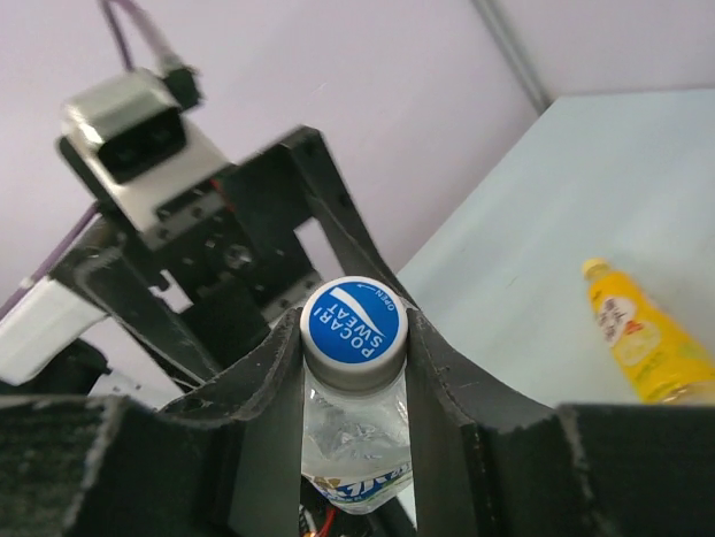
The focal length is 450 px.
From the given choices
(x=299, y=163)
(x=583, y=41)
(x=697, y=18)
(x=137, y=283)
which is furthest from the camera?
(x=583, y=41)

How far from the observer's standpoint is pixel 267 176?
0.24m

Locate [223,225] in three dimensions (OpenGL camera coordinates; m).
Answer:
(-0.074, 0.024, -0.249)

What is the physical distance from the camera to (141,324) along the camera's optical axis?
20.9cm

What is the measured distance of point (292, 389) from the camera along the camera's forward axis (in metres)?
0.11

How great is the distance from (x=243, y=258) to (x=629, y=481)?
246 millimetres

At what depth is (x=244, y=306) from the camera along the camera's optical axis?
0.856 ft

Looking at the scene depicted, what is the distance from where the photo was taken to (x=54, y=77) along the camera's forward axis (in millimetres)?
627

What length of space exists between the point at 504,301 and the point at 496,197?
251 millimetres

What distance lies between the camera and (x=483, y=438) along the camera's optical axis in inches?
2.01

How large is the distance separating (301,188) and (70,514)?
22.9cm

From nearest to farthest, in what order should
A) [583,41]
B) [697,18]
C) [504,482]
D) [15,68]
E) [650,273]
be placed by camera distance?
[504,482]
[650,273]
[697,18]
[15,68]
[583,41]

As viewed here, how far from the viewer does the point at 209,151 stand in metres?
0.24

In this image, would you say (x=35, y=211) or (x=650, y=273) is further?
(x=35, y=211)

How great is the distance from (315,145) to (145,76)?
85mm

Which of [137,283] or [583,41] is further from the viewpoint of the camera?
[583,41]

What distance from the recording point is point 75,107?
0.19m

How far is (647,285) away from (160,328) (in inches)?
20.07

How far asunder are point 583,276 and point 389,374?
0.52 m

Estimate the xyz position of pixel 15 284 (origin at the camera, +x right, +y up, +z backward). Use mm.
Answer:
(-526, -25, -687)

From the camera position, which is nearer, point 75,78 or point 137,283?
point 137,283

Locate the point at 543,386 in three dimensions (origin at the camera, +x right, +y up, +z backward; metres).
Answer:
(0.212, -0.135, -0.509)

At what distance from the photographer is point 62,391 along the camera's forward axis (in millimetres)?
470
